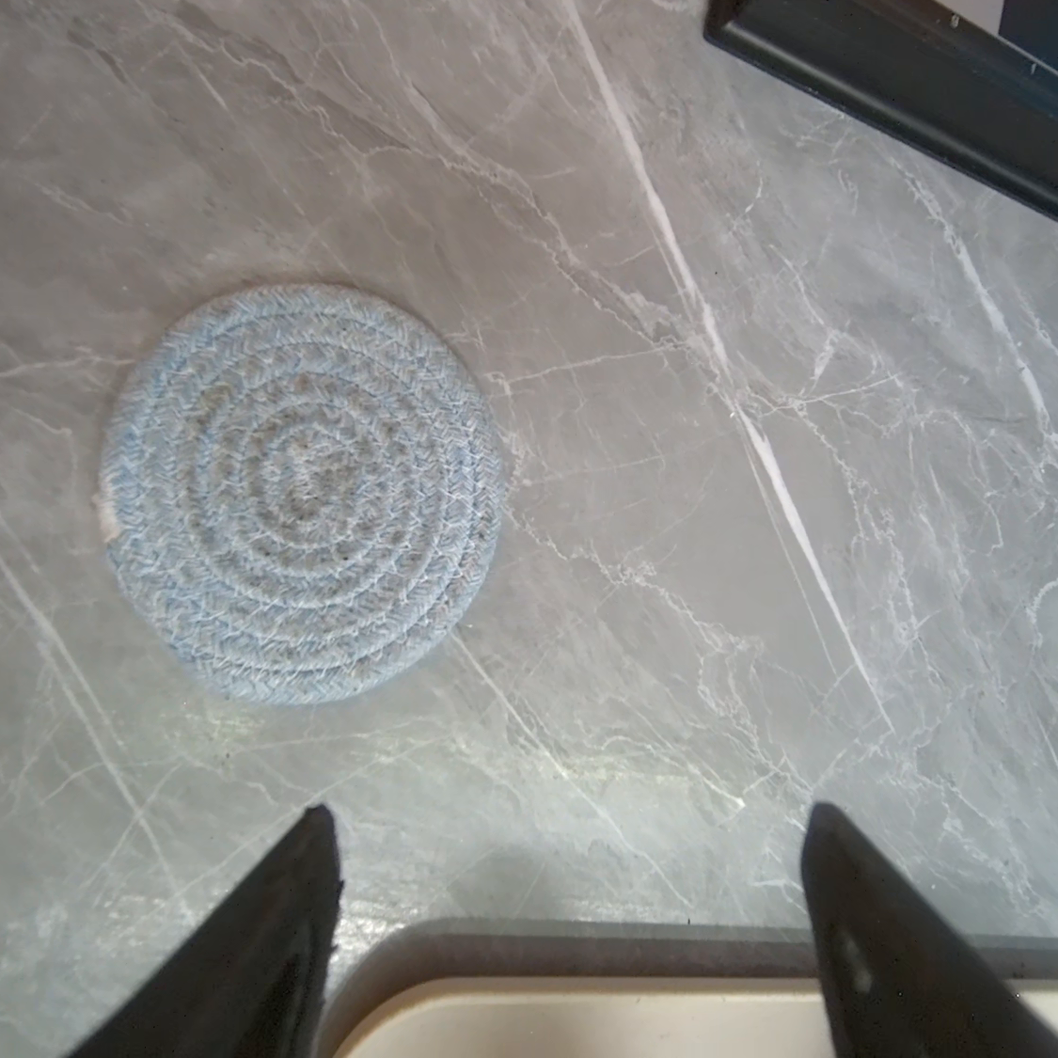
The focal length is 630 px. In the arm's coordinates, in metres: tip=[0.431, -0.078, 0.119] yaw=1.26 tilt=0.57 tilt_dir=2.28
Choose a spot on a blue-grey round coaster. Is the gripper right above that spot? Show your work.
Blue-grey round coaster: pixel (304, 487)
Spot straight below the gripper: (458, 665)
Offset right in the picture ~ -0.043 m
Offset up in the picture ~ 0.051 m
Picture right, in the arm's axes = (cos(yaw), sin(yaw)) = (cos(1.26), sin(1.26)) = (0.306, 0.952)
Picture up, in the arm's axes = (-sin(yaw), cos(yaw)) = (-0.952, 0.306)
Move = offset right * picture right + offset up * picture up = -0.043 * (0.306, 0.952) + 0.051 * (-0.952, 0.306) = (-0.062, -0.025) m
New position = tip + move = (0.431, -0.078) + (-0.062, -0.025) = (0.369, -0.103) m
Distance to move = sqrt((-0.062)**2 + (-0.025)**2) = 0.067 m
Lined up (within 0.02 m)? 0.067 >= 0.02, so no
